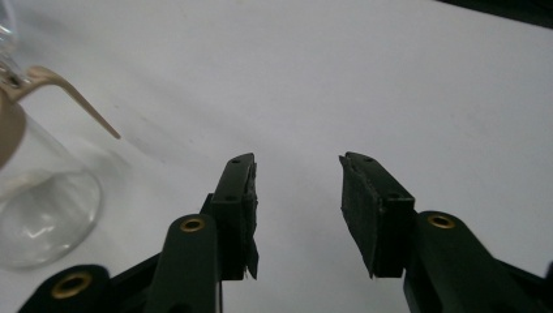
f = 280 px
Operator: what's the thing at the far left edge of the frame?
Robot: clear glass container with tan handle
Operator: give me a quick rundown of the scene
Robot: A black two-finger gripper is open over a plain white surface, with nothing between its jaws. A clear glass vessel with a tan handle is partly in view on the left. There's a dark strip in the top right corner.
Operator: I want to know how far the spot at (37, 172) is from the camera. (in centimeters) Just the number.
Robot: 22.3
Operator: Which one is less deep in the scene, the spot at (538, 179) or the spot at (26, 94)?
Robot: spot at (26, 94)
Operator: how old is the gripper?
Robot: can't tell from a photo
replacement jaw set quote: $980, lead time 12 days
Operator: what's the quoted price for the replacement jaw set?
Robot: The replacement jaw set is quoted at $980.
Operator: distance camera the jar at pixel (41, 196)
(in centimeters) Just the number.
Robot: 21.1
